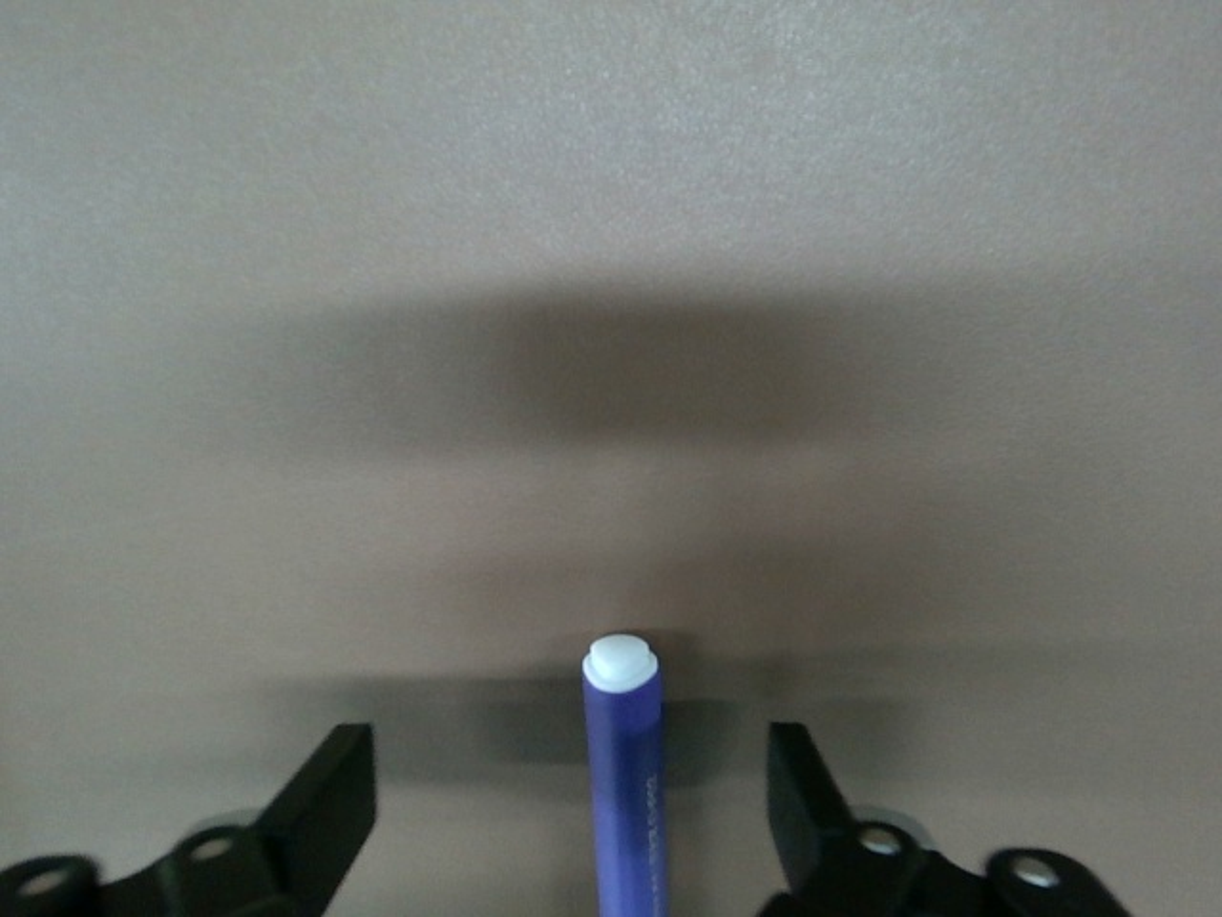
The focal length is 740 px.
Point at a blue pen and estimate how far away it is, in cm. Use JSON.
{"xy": [625, 784], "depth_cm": 15.0}
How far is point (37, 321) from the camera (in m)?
0.144
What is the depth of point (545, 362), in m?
0.137
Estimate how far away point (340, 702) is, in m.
0.164
